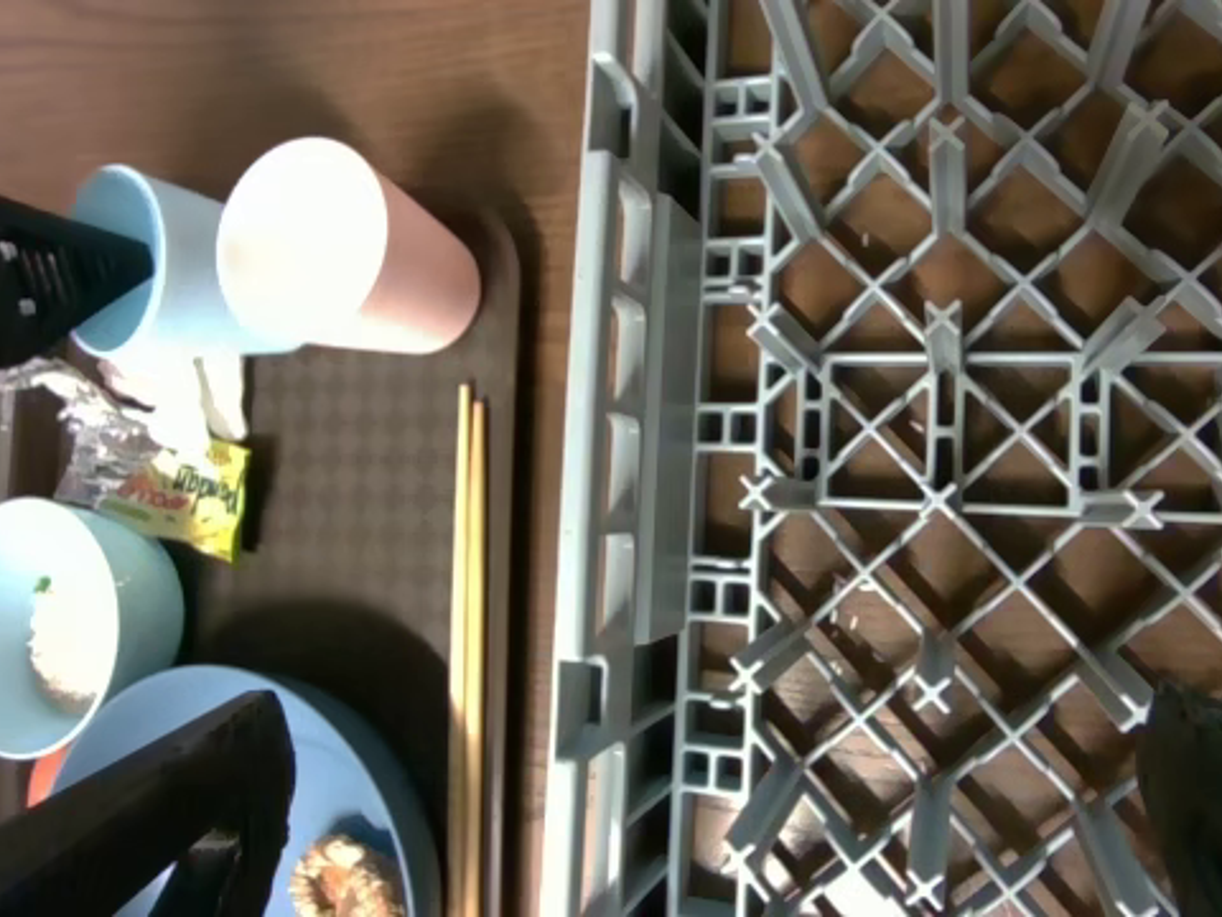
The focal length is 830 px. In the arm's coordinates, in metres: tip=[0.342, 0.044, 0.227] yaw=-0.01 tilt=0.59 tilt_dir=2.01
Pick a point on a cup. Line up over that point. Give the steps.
Cup: at (171, 319)
Where the gripper would land: (886, 603)
Offset right in the image ≈ -0.270 m
Offset up in the image ≈ 0.107 m
Image right, in the arm's axes = (cos(yaw), sin(yaw)) = (cos(-0.01), sin(-0.01)) = (1.000, -0.010)
Image up, in the arm's axes = (-sin(yaw), cos(yaw)) = (0.010, 1.000)
Move = offset right × image right + offset up × image up = -0.270 × (1.000, -0.010) + 0.107 × (0.010, 1.000) = (-0.269, 0.110) m
New position = tip + move = (0.342, 0.044) + (-0.269, 0.110) = (0.073, 0.154) m
Length of the move = √((-0.269)² + 0.110²) = 0.291 m
Lined up before the move (within 0.02 m)? 0.291 ≥ 0.02, so no
